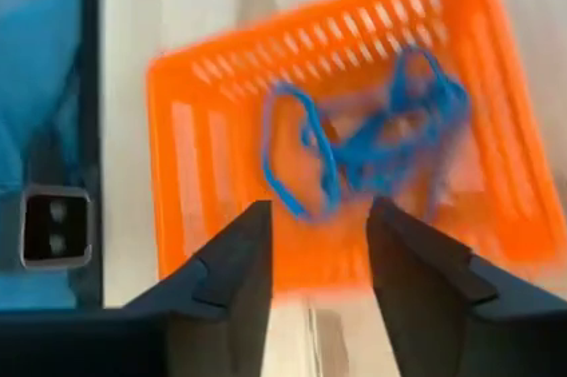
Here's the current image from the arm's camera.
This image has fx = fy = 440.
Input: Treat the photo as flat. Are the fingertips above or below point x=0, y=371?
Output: The fingertips appear above point x=0, y=371 in the photo.
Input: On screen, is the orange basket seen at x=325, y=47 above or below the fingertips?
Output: The orange basket seen at x=325, y=47 appears above the fingertips in the frame.
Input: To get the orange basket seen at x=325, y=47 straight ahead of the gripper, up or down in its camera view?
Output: Up, in its own frame.
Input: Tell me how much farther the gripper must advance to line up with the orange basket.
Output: About 10.7 cm, forward only.
